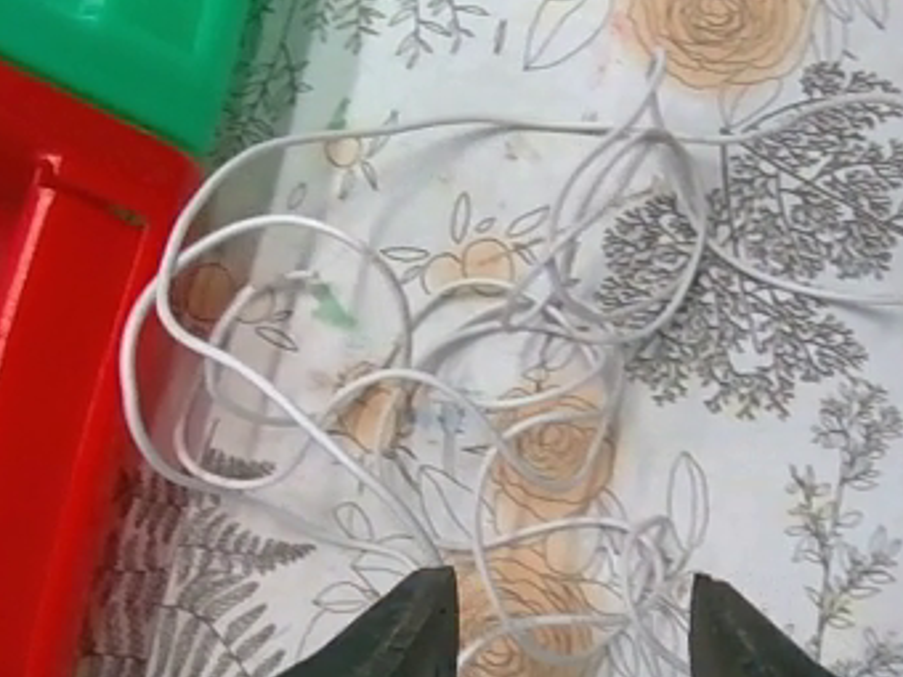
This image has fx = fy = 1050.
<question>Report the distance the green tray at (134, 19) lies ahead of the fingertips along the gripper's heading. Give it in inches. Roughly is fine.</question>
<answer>Still 4 inches.</answer>
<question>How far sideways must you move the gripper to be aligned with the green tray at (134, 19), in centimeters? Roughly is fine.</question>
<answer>8 centimeters to the left, more or less.</answer>
